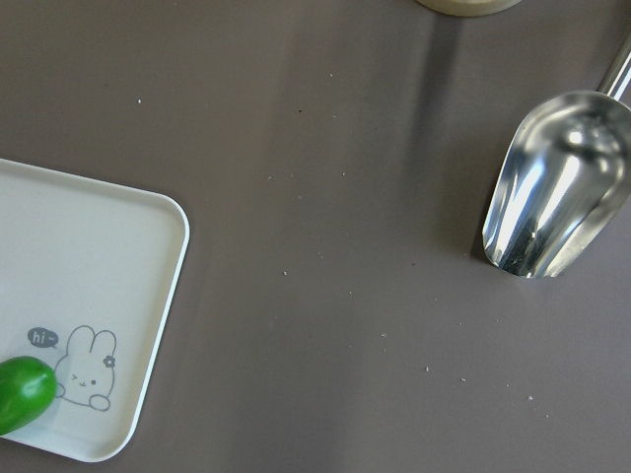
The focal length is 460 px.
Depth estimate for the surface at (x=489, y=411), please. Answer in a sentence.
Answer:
From the lens, the surface at (x=489, y=411) is about 35.3 cm away.
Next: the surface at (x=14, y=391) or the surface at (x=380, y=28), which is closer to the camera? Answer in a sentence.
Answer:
Of the surface at (x=14, y=391) and the surface at (x=380, y=28), the shallower in depth is the surface at (x=14, y=391).
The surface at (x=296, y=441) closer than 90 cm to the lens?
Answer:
yep
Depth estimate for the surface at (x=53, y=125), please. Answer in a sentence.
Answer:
In this image, the depth of the surface at (x=53, y=125) is roughly 42.3 cm.
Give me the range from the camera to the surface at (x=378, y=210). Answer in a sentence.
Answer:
From where the picture was taken, the surface at (x=378, y=210) is about 38.7 cm away.
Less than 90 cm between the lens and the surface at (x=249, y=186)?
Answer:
yep
